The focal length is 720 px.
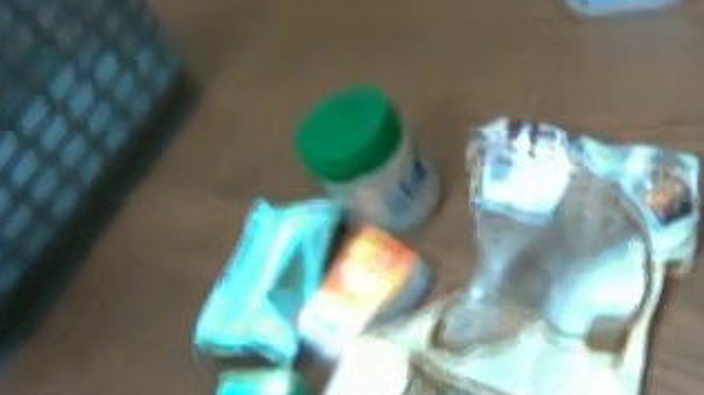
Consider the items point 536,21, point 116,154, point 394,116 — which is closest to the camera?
point 394,116

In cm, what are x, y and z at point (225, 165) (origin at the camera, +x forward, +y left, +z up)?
(64.1, 10.7, 2.9)

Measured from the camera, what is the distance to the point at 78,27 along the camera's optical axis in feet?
2.038

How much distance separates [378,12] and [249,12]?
197 millimetres

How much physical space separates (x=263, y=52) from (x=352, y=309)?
1.270 ft

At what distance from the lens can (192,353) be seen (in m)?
0.515

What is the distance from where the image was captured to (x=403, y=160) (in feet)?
1.445

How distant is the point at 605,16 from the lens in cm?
50.5

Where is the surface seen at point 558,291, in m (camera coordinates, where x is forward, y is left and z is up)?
(0.368, -0.108, -0.049)

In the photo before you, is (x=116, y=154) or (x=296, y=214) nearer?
(x=296, y=214)

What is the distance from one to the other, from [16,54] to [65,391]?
25.9 cm

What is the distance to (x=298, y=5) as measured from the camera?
76.0cm

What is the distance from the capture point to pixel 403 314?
430 mm

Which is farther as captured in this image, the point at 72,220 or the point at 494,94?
the point at 72,220

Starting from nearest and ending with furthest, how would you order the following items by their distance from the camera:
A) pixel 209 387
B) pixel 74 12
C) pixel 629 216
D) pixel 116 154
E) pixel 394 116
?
pixel 629 216 → pixel 394 116 → pixel 209 387 → pixel 74 12 → pixel 116 154

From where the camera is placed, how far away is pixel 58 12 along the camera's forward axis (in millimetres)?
606

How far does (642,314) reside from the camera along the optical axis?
1.123 ft

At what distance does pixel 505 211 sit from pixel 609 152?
0.069 metres

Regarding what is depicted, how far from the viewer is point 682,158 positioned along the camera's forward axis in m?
0.366

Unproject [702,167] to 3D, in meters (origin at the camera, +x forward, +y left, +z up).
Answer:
(0.386, -0.198, 0.017)

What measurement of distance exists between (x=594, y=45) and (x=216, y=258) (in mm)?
322

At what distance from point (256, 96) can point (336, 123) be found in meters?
0.260

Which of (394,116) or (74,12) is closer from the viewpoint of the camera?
(394,116)
